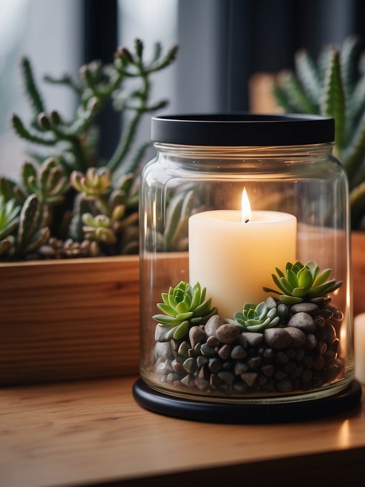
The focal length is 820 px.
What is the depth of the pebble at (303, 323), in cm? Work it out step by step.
Endpoints: (289, 319), (315, 328)
Real size ~ 2.4 cm
Size in pixels = sqrt((315 - 289)**2 + (328 - 319)**2) = 28 px
Depth = focal length * real size / size in pixels = 820 * 2.4 / 28 = 70.3 cm
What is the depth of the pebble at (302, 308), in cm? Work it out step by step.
Endpoints: (289, 308), (319, 308)
Real size ~ 2.6 cm
Size in pixels = 319 - 289 = 30 px
Depth = focal length * real size / size in pixels = 820 * 2.6 / 30 = 71.1 cm
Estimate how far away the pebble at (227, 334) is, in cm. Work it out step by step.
Endpoints: (215, 333), (240, 333)
Real size ~ 2.1 cm
Size in pixels = 240 - 215 = 25 px
Depth = focal length * real size / size in pixels = 820 * 2.1 / 25 = 68.9 cm
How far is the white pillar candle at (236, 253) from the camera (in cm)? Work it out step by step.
Endpoints: (242, 191), (242, 309)
Real size ~ 10.7 cm
Size in pixels = 309 - 191 = 118 px
Depth = focal length * real size / size in pixels = 820 * 10.7 / 118 = 74.4 cm
